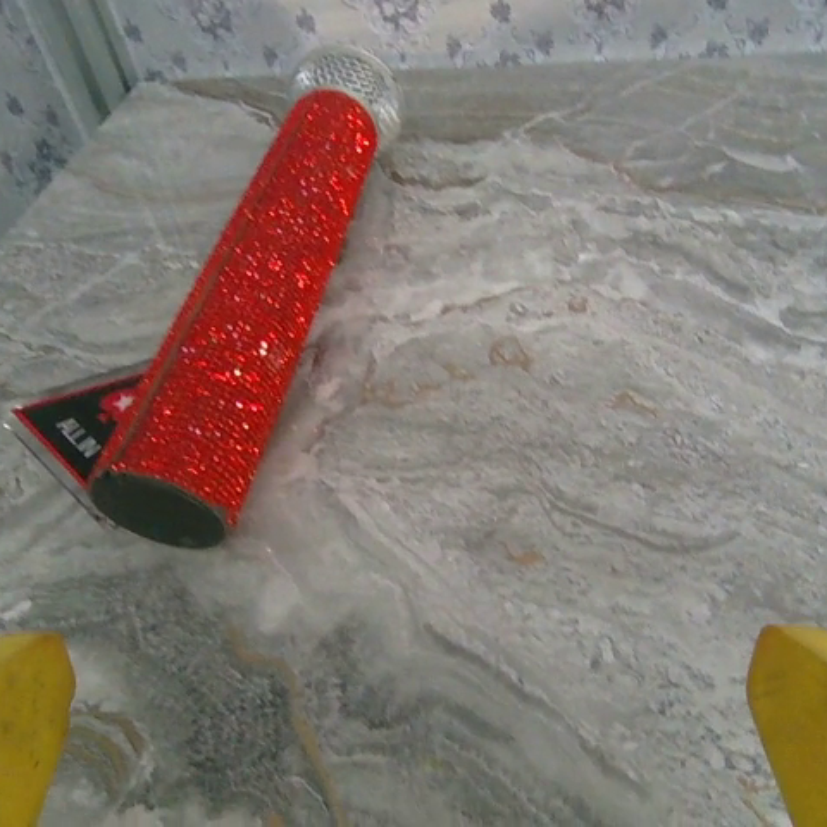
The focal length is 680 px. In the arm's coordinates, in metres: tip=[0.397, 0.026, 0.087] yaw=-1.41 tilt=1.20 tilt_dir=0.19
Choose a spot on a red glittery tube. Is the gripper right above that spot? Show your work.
Red glittery tube: pixel (178, 464)
Spot straight below the gripper: (434, 799)
Gap right in the image: about -0.058 m
Gap up in the image: about 0.067 m
Image right, in the arm's axes = (cos(yaw), sin(yaw)) = (cos(-1.41), sin(-1.41)) = (0.160, -0.987)
Image up, in the arm's axes = (-sin(yaw), cos(yaw)) = (0.987, 0.160)
Move = gap right * image right + gap up * image up = -0.058 * (0.160, -0.987) + 0.067 * (0.987, 0.160) = (0.057, 0.068) m
Goal = tip + move = (0.397, 0.026) + (0.057, 0.068) = (0.454, 0.094) m
Length of the move = sqrt(0.057^2 + 0.068^2) = 0.089 m
Lined up (within 0.02 m)? 0.089 >= 0.02, so no
